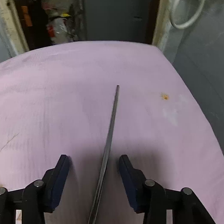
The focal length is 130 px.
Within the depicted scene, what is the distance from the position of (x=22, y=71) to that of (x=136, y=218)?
0.25 m

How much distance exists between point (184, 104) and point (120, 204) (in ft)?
0.50

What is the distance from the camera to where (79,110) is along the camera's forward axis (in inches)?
5.86

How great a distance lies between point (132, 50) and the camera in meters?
0.23

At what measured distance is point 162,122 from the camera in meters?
0.15

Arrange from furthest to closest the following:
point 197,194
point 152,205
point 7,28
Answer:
point 7,28
point 197,194
point 152,205

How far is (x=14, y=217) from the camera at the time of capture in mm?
46

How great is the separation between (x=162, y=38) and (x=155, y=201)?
2.442ft

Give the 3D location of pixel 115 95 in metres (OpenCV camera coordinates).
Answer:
(0.004, -0.021, 0.167)

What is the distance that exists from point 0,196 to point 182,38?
843 millimetres

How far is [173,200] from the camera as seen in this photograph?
0.06m

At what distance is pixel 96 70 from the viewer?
0.19 meters

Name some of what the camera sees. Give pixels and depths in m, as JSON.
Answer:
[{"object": "long thin dark metal utensil", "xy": [105, 159], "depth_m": 0.121}, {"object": "pink cloth", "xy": [53, 95], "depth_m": 0.156}]

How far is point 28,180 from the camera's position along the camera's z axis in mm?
98

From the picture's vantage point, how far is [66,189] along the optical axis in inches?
3.98

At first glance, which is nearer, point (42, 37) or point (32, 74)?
point (32, 74)

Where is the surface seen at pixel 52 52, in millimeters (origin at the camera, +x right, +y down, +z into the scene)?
(-101, -109, 201)

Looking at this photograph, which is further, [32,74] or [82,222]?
[32,74]
